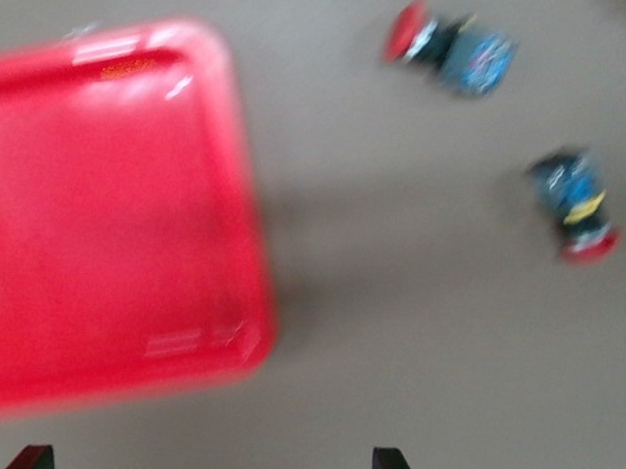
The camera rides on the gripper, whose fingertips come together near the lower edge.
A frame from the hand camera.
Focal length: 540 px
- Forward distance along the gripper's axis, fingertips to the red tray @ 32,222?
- Around 27 centimeters
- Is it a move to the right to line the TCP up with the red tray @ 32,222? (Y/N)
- N
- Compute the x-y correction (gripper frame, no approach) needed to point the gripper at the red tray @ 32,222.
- 16 centimeters to the left / 7 centimeters up
